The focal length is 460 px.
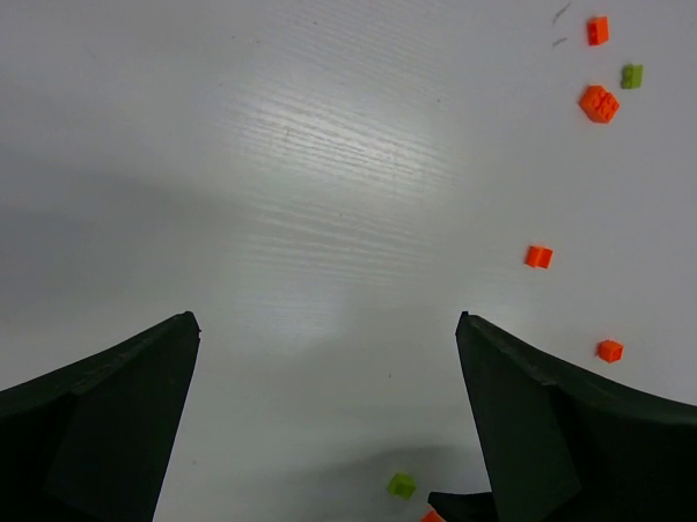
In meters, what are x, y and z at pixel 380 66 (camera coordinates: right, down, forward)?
(0.018, -0.110, 0.258)

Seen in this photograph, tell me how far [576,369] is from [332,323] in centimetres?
21.4

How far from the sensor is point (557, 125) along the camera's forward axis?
1.072 feet

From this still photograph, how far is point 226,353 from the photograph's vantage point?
0.899 feet

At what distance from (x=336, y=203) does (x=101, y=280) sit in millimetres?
135

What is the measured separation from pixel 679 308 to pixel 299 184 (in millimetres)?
450

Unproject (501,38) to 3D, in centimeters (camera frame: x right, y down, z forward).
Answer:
(9.6, -13.9, 28.5)

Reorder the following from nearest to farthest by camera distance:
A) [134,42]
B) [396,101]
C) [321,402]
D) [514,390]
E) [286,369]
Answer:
[514,390] < [134,42] < [396,101] < [286,369] < [321,402]

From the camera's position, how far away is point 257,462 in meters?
0.310

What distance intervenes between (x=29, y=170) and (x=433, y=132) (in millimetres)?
218

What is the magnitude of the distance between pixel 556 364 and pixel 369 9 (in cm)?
21.9

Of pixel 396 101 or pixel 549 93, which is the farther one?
pixel 549 93

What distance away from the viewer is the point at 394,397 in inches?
13.60

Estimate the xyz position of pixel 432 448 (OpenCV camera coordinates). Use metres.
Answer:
(0.072, 0.160, 0.384)

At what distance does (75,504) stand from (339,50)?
9.15 inches

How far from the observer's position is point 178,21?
8.27 inches

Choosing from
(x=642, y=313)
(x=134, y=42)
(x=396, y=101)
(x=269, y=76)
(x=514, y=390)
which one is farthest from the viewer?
(x=642, y=313)

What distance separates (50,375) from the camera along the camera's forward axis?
93 millimetres

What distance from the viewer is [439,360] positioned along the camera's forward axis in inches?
13.90

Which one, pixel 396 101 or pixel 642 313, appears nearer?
pixel 396 101

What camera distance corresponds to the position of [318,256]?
0.918 feet

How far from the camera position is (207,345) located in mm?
267

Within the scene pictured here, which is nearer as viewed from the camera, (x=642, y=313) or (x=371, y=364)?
(x=371, y=364)
